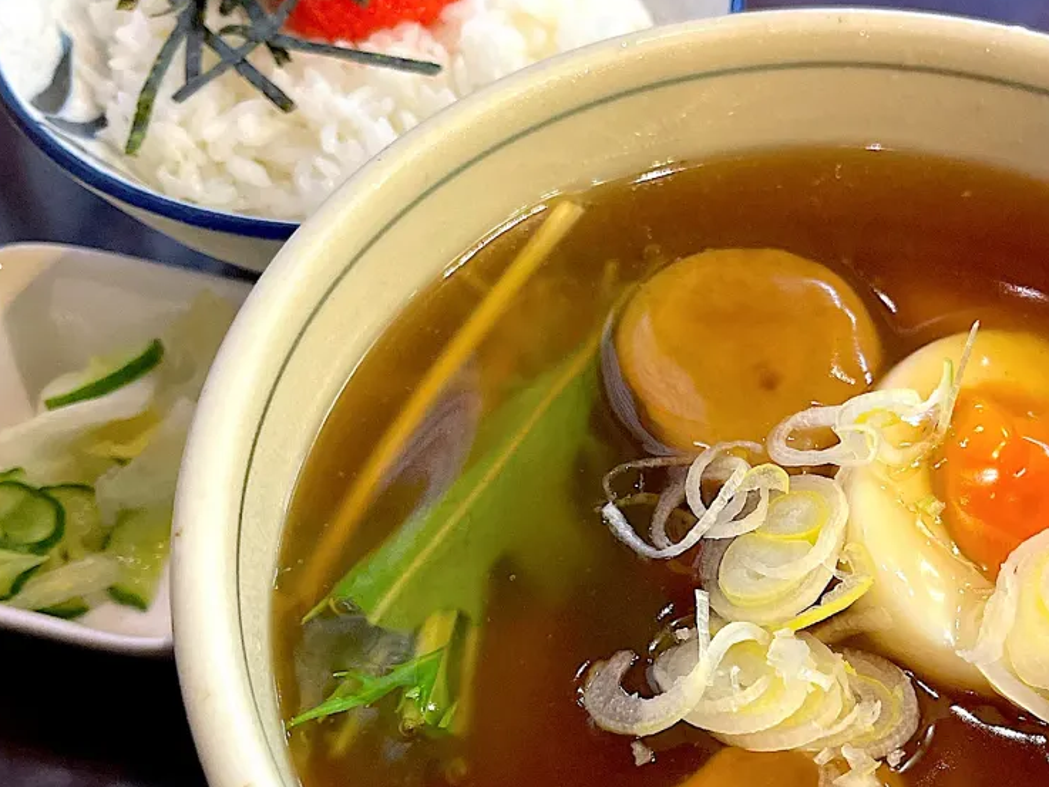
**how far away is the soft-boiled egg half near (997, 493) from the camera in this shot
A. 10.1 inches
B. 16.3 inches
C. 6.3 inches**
A.

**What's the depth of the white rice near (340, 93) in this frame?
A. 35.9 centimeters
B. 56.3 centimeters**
A.

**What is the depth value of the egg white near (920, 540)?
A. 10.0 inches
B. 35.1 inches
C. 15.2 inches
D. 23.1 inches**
A.

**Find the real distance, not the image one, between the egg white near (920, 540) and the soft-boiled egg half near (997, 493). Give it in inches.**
0.5 inches

